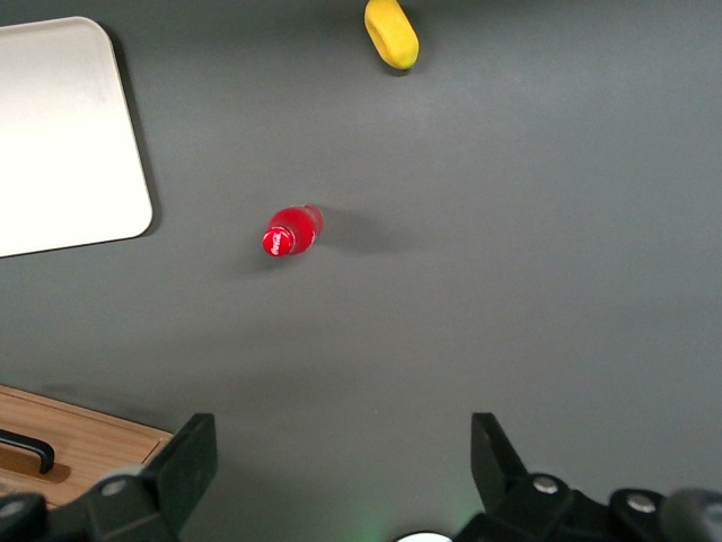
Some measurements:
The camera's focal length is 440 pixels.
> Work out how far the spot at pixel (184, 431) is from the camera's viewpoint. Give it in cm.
~12.9 centimeters
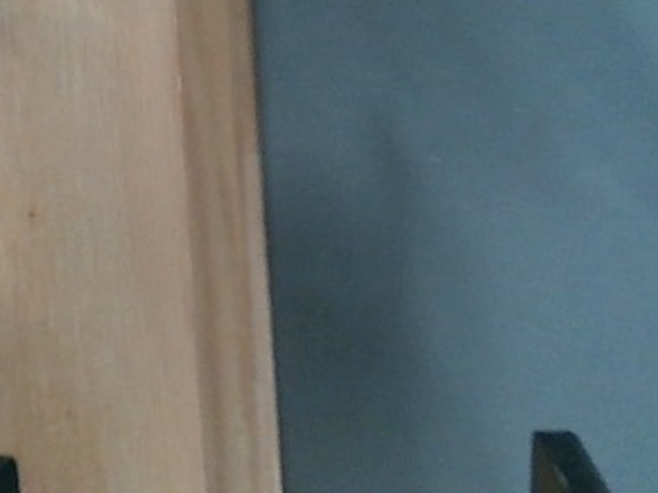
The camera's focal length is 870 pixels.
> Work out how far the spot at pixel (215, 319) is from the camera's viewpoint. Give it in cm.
~36.6 centimeters
